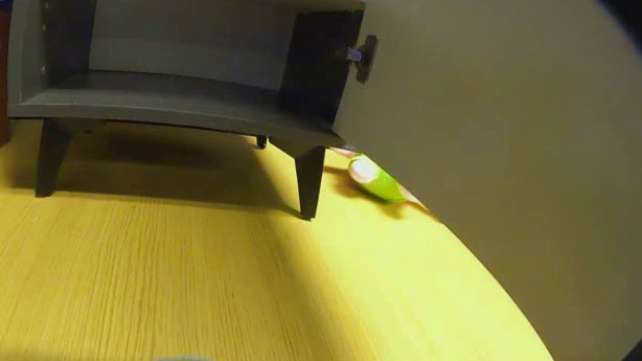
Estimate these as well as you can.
the surface at (136, 107) camera distance	27.7 cm
the surface at (229, 346) z-depth	20.6 cm
the surface at (153, 277) range from camera	23.8 cm
the surface at (190, 283) depth (from camera)	25.1 cm
